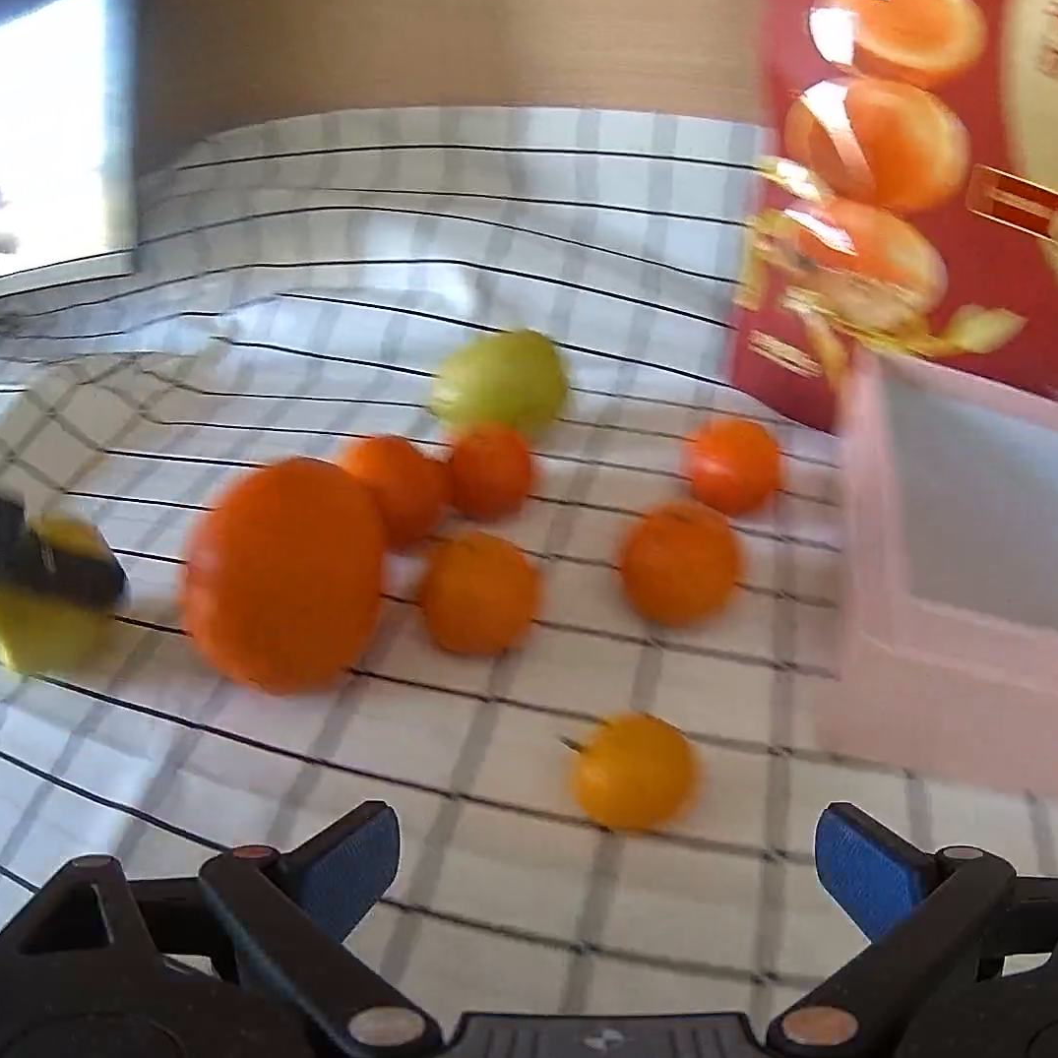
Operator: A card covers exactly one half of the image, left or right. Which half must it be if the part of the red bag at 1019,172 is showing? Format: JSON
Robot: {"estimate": "left"}
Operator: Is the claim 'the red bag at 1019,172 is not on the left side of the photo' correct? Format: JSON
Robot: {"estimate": "yes"}
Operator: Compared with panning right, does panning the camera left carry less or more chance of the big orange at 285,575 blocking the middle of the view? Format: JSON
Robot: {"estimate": "more"}
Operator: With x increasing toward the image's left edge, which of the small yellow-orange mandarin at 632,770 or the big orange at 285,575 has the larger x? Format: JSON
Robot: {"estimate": "the big orange"}
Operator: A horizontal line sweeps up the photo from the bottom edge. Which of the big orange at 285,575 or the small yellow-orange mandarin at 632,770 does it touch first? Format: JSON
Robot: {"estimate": "the small yellow-orange mandarin"}
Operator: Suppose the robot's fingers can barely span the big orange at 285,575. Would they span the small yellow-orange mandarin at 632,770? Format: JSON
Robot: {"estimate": "yes"}
